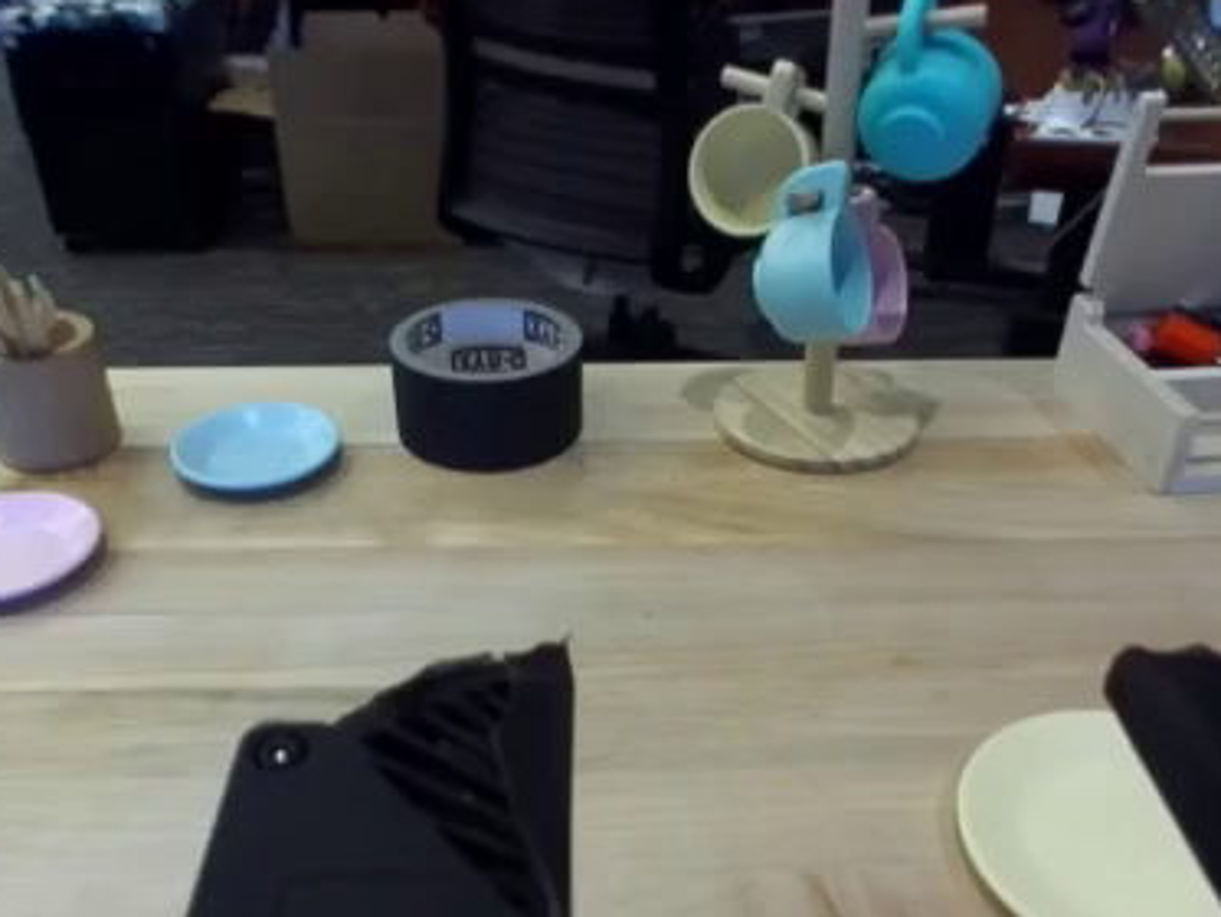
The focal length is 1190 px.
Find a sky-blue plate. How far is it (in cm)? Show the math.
Pixel: (260, 447)
Edge pixels: (171, 448), (338, 448)
Size in pixels = 338 − 171 = 167 px
True size ≈ 8.0 cm
Distance from the camera = focal length × true size ÷ size in pixels = 1190 × 8.0 ÷ 167 = 57.0 cm
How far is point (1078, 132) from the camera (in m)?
1.341
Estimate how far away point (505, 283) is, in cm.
262.2
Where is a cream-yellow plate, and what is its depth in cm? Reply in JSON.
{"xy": [1075, 840], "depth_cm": 38.3}
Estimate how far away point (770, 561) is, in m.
0.510
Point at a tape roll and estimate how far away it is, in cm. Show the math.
Pixel: (486, 348)
Edge pixels: (394, 384), (581, 384)
Size in pixels = 581 − 394 = 187 px
True size ≈ 8.8 cm
Distance from the camera = focal length × true size ÷ size in pixels = 1190 × 8.8 ÷ 187 = 56.0 cm
